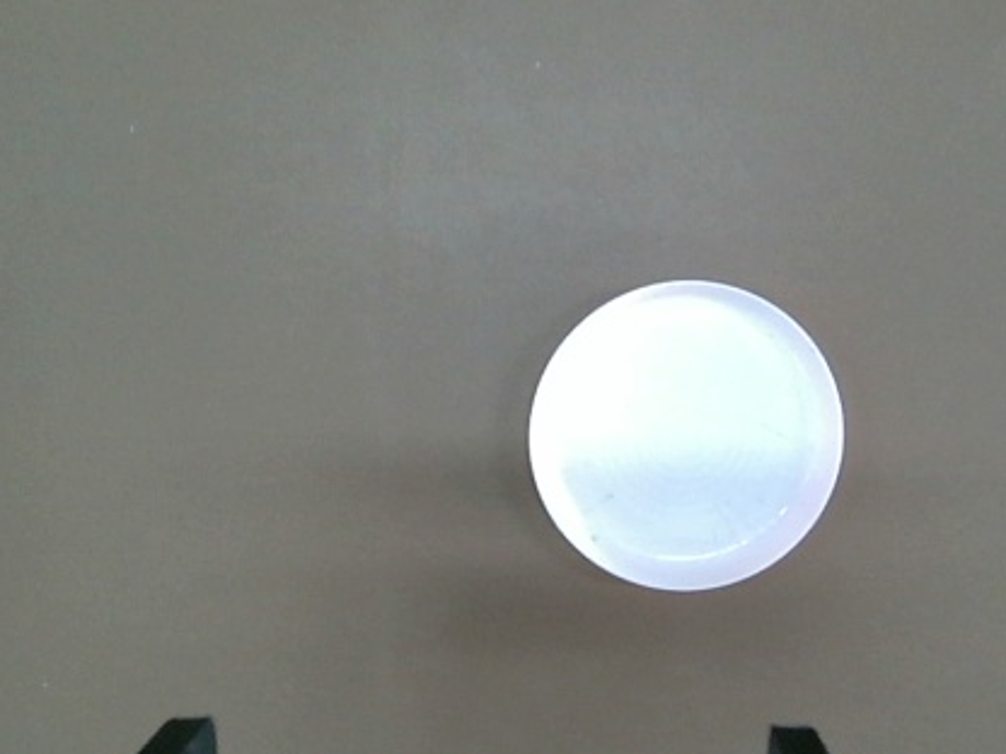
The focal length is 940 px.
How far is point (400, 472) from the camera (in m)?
0.571
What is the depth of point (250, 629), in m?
0.583
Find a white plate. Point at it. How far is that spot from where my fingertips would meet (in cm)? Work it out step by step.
Where the fingertips would meet: at (500, 747), depth ≈ 16.4 cm
White plate: at (687, 428), depth ≈ 56.2 cm
Ahead = object depth − fingertip depth = 56.2 − 16.4 = 39.8 cm
Right of the fingertips ≈ 8.6 cm
Down from the fingertips ≈ -4.7 cm
Straight-line distance = √(ahead² + right² + down²) = √(39.8² + 8.6² + (-4.7)²) = 41.0 cm
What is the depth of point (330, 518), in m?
0.574
